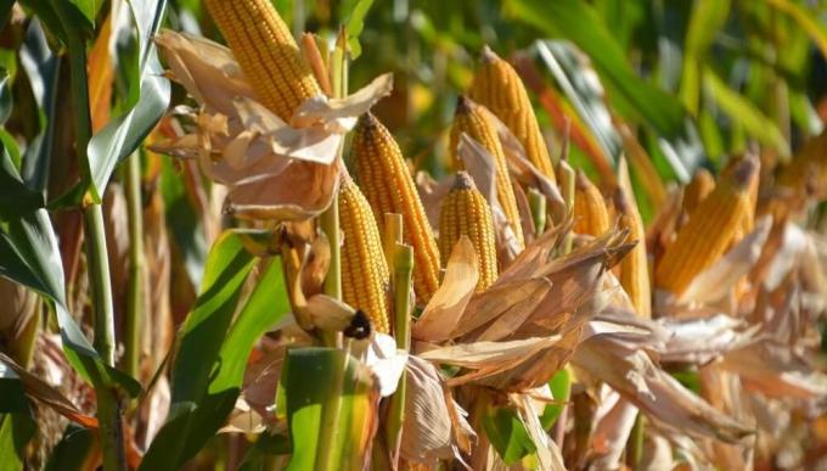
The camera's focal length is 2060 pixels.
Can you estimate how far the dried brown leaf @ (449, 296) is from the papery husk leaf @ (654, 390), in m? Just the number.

0.38

